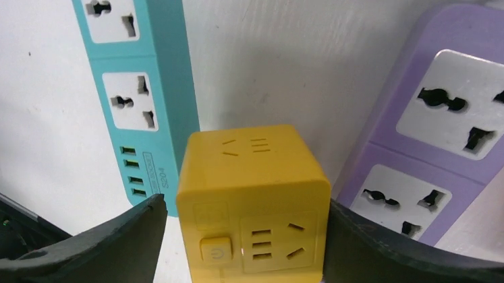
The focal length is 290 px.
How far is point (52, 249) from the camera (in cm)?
7.8
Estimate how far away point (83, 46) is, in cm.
20.2
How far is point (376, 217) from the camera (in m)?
0.137
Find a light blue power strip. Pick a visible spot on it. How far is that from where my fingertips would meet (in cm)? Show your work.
Where the fingertips would meet: pixel (238, 199), depth: about 14.9 cm
Light blue power strip: pixel (134, 35), depth: about 14.6 cm
Ahead = object depth - fingertip depth = 14.6 - 14.9 = -0.3 cm
Right of the fingertips: about -5.2 cm
Down from the fingertips: about -8.3 cm
Total distance = sqrt(ahead^2 + right^2 + down^2) = sqrt((-0.3)^2 + (-5.2)^2 + (-8.3)^2) = 9.8 cm
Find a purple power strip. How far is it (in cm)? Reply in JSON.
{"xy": [464, 53], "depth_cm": 9.7}
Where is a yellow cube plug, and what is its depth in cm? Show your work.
Position in the image: (254, 191)
Opposite edges: (179, 216), (328, 203)
Apparent size = sqrt((328 - 179)^2 + (216 - 203)^2) = 150 px
Physical size: about 5.6 cm
Depth = focal length * physical size / apparent size = 290 * 5.6 / 150 = 10.8 cm
